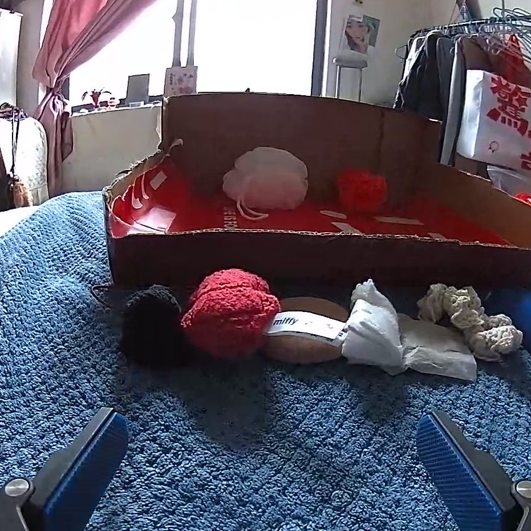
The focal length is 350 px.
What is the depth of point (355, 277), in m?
0.23
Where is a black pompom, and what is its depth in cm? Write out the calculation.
Location: (154, 325)
Edges: (144, 289), (157, 368)
Size in the image = √((157 − 144)² + (368 − 289)²) = 80 px
Actual size ≈ 3.7 cm
Depth = focal length × actual size / size in the image = 350 × 3.7 / 80 = 16.2 cm
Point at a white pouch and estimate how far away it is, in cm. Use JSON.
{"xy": [373, 331], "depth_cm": 15.3}
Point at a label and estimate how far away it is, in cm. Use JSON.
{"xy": [308, 331], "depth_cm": 13.7}
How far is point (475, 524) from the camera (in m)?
0.06
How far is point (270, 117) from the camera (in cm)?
39.1
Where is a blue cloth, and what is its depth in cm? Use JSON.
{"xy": [530, 319], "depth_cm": 18.8}
